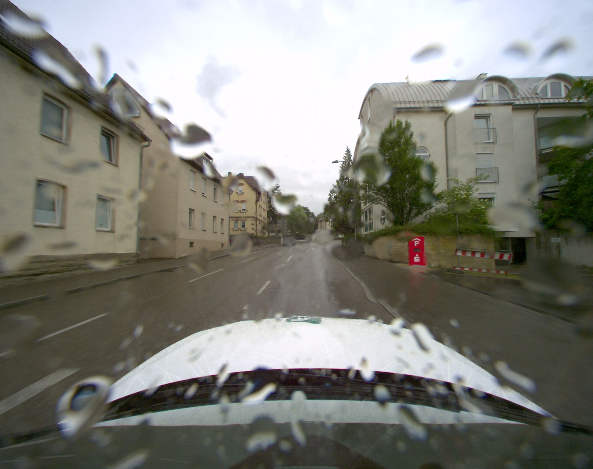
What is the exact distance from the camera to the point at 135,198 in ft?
38.3

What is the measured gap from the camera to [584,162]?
42.9 ft

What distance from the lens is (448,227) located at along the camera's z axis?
37.3 feet

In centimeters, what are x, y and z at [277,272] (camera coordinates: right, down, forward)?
(-98, 165, 955)

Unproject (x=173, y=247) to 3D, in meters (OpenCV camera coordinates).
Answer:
(-8.69, 0.96, 15.11)

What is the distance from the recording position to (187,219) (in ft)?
54.7

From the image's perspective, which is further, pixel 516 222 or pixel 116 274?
pixel 516 222

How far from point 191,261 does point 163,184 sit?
19.3 ft

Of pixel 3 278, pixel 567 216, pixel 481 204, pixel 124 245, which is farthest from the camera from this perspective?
pixel 567 216

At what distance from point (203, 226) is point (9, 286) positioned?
13179 mm

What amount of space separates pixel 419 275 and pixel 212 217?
60.3 ft

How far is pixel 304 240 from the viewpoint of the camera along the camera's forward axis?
67891 mm

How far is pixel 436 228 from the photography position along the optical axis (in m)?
11.3

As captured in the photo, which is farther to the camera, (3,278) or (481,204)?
(481,204)

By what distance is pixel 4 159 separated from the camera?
665 centimetres

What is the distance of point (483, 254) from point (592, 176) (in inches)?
410

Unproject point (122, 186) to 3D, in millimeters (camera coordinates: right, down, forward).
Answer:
(-8731, -2269, 10856)

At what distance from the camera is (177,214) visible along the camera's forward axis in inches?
608

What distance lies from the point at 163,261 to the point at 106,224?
13.4ft

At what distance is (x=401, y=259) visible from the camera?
11.9 metres

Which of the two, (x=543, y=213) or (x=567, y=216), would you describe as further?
(x=543, y=213)

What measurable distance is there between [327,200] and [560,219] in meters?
20.4

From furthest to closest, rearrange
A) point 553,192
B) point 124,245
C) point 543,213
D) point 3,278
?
point 553,192
point 543,213
point 124,245
point 3,278
